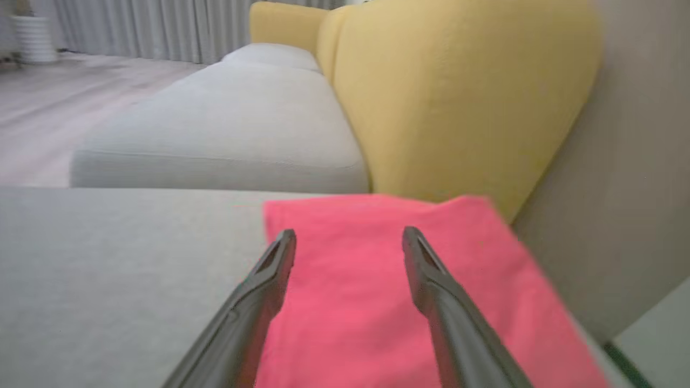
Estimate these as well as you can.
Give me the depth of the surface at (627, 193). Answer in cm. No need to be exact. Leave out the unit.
40
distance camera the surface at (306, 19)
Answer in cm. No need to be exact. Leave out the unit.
235
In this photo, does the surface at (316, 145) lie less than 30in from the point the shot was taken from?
Yep
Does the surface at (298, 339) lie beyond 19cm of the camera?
Nope
